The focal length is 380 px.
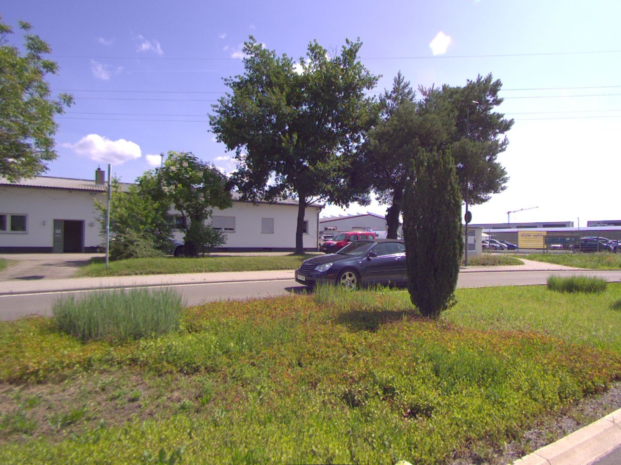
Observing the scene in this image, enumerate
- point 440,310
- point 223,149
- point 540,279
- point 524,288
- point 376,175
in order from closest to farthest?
1. point 440,310
2. point 524,288
3. point 540,279
4. point 376,175
5. point 223,149

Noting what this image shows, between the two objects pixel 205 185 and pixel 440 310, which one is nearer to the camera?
pixel 440 310

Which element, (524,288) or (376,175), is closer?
(524,288)

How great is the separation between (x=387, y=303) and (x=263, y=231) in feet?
86.6

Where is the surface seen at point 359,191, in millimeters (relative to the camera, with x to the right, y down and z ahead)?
(2816, -2262, 21658)

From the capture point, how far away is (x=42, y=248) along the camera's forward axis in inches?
1013

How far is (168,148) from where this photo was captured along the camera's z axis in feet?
61.6

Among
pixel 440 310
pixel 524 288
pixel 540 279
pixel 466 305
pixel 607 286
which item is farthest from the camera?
pixel 540 279

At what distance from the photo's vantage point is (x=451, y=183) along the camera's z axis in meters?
6.19

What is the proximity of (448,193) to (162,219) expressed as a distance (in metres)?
14.5

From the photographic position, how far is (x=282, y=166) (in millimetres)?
20467

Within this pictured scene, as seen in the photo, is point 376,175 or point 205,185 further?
point 376,175

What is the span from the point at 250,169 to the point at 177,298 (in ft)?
56.0

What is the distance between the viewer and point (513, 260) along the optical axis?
2118 centimetres

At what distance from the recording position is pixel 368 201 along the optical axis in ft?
70.7

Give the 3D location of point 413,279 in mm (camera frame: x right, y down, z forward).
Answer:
(1736, 765, 6354)

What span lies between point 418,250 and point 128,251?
46.9ft

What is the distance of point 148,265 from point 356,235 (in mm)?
17257

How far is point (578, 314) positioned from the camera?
714 centimetres

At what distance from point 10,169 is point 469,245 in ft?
82.0

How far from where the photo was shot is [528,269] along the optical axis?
17141mm

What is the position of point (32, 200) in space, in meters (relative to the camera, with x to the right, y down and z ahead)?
(-17.81, -1.94, 25.53)

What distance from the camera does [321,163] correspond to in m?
19.7
